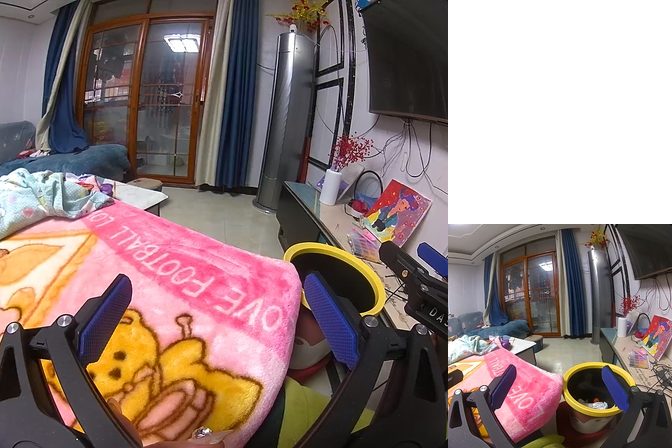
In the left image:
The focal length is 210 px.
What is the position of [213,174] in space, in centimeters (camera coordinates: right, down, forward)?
(-10.4, -51.3, 216.1)

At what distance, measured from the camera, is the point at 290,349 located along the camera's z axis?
9.13 inches

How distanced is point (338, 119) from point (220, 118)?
1.11m

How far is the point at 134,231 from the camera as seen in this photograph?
0.41 metres

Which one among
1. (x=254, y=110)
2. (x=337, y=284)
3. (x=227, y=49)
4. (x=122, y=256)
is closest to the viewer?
(x=122, y=256)

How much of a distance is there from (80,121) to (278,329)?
2.99 metres

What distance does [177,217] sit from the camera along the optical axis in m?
1.71

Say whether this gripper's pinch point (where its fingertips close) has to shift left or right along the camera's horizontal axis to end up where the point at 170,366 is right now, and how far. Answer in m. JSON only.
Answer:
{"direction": "left", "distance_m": 0.048}

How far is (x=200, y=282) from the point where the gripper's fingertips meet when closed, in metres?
0.19

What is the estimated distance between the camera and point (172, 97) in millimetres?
2108

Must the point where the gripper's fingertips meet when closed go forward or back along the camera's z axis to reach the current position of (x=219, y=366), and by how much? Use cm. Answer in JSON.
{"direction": "forward", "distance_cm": 5.7}

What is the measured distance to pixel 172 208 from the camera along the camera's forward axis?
187.3 centimetres

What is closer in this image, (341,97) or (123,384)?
(123,384)

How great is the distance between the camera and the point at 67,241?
0.34 m

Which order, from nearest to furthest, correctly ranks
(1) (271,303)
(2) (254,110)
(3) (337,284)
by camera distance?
(1) (271,303), (3) (337,284), (2) (254,110)

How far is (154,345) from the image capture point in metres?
0.20

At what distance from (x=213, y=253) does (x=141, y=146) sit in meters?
2.45

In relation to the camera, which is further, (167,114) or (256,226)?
(167,114)

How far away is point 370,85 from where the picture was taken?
2.563 ft

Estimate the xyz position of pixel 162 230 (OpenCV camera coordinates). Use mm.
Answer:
(-126, 13, 430)

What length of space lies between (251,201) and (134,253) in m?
1.95

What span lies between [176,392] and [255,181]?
2.30 m

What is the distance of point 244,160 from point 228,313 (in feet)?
6.76

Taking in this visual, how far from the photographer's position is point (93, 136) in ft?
7.29

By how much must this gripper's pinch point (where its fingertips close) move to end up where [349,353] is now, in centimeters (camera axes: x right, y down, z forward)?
(5.4, 1.8, -7.2)

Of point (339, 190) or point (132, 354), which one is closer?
point (132, 354)

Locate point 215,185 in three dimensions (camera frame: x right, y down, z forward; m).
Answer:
(-0.091, -0.404, 2.209)
